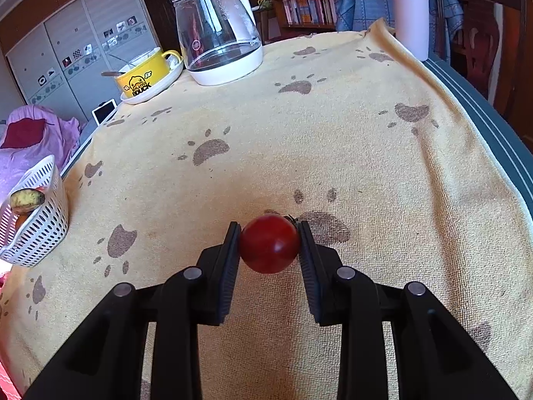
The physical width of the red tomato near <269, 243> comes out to three centimetres.
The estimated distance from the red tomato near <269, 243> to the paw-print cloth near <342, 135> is sixteen centimetres.
